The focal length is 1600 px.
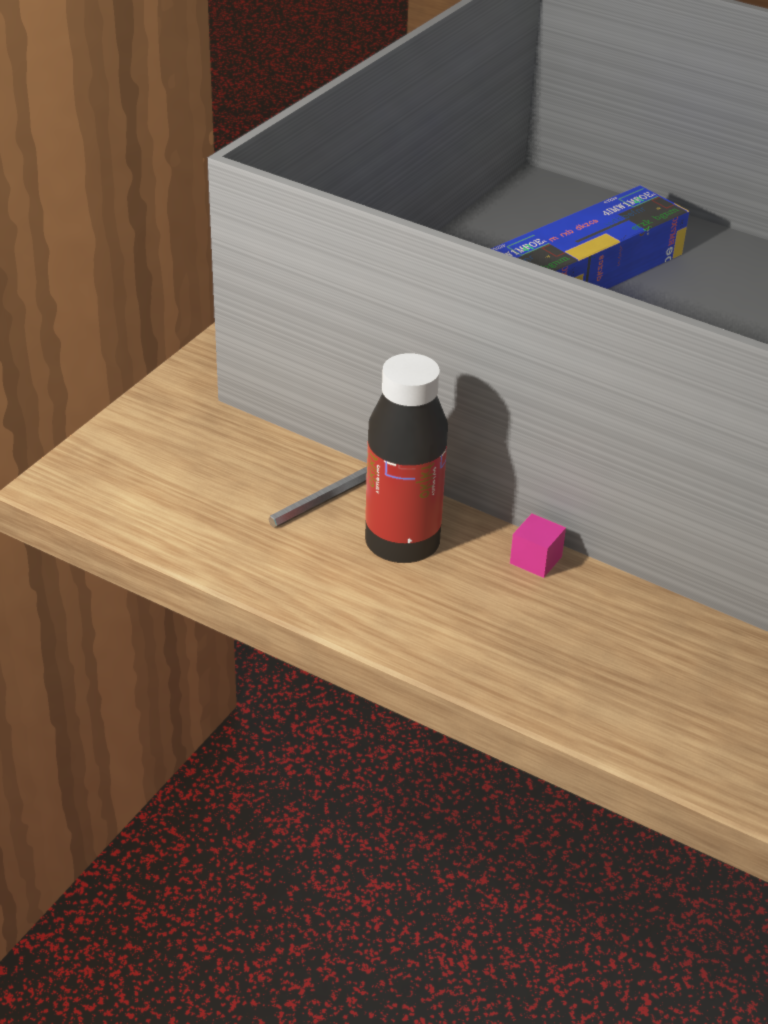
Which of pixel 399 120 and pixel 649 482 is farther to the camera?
pixel 399 120

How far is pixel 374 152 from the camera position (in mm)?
1061

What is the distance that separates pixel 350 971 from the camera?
1782mm

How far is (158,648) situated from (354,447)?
0.925 meters

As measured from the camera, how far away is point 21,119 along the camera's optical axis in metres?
1.315

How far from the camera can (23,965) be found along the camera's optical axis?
177.5 cm

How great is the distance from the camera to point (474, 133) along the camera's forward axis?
1.178 metres

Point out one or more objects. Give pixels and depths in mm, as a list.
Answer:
- cube [537,545]: 886 mm

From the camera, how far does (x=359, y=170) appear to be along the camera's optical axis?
1052mm

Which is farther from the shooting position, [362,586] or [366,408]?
[366,408]

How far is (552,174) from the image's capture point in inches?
49.63

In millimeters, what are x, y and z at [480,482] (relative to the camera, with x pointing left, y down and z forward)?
(-56, -17, 929)

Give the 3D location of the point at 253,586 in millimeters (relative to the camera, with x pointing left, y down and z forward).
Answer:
(72, 41, 885)

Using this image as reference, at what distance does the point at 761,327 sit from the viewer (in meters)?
1.099

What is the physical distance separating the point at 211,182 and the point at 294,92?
2.684 metres

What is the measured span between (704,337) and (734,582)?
0.148 m

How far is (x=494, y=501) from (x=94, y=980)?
1055 millimetres

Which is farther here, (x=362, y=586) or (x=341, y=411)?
(x=341, y=411)
